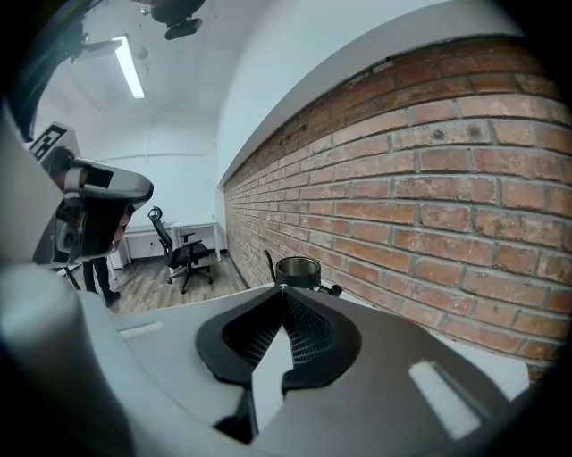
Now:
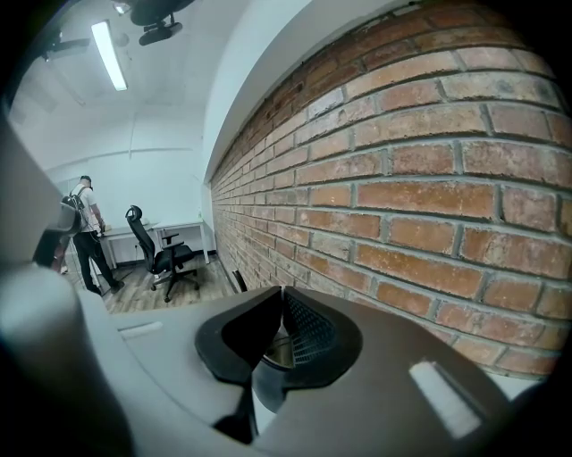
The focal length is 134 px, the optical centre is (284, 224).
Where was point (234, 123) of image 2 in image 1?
[253, 145]
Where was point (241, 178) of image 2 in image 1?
[257, 188]
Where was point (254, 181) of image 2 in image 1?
[268, 192]
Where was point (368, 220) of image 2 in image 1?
[341, 223]
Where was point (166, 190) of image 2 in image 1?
[182, 193]
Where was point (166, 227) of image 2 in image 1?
[183, 226]
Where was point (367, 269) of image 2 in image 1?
[342, 253]
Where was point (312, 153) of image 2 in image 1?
[311, 179]
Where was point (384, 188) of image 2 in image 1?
[349, 205]
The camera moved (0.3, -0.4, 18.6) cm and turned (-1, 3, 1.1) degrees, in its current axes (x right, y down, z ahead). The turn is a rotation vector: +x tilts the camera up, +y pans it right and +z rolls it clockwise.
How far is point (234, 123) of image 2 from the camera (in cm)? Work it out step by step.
Match in image 1: (253, 145)
Lens distortion: too large to triangulate
Estimated depth ≈ 56.2 cm
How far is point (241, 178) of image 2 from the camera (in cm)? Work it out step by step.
Match in image 1: (257, 188)
Lens distortion: small
Corrected for the turn = (257, 188) rotated by (1, -3, -1.1) degrees = (249, 186)
Parallax in x = 249 − 241 = 8 px, too small to triangulate
Estimated depth ≈ 76.7 cm
